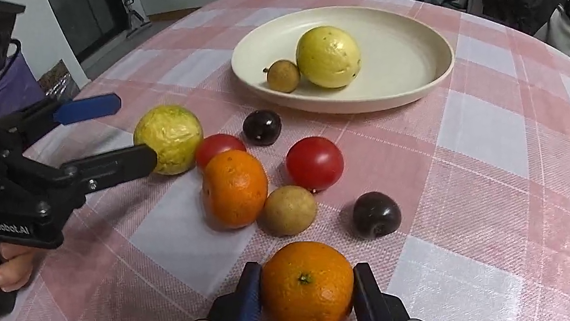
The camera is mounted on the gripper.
The nearer to the camera, of the cream plate and the tomato, is the tomato.
The breadth of the tan fruit @ (x=291, y=210) is about 0.9in.
The estimated width of the dark plum is 0.9in.
Of the bumpy yellow-green fruit @ (x=169, y=139) and the dark plum, the one sitting further away is the bumpy yellow-green fruit.
